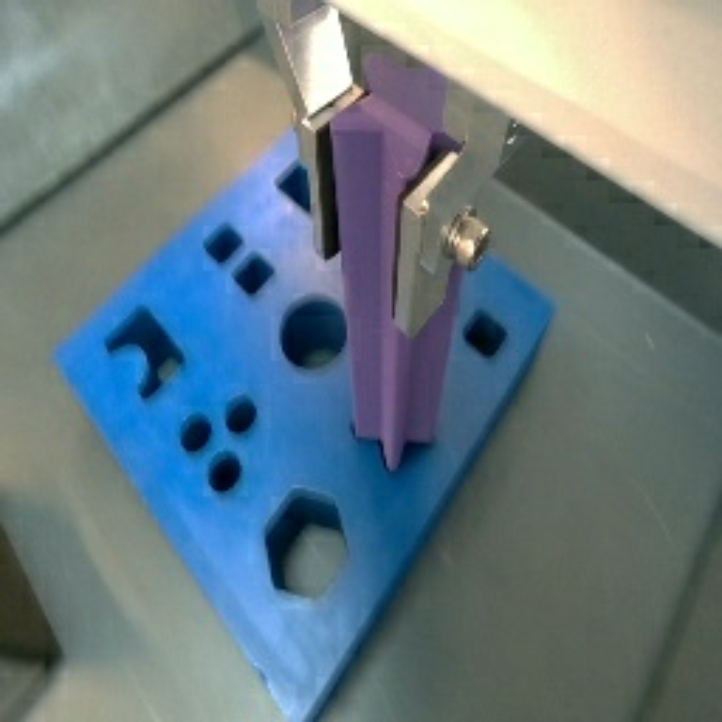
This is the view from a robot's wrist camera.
deeper object, the spot at (585, 263) vs the spot at (698, 686): spot at (585, 263)
deeper object, the spot at (224, 382) vs the spot at (283, 117): spot at (283, 117)
deeper object, the spot at (545, 511) vs the spot at (430, 345): spot at (545, 511)
the spot at (540, 698) depth (centimetres): 23
line length the spot at (430, 345) to the spot at (698, 686) (centimetres): 20
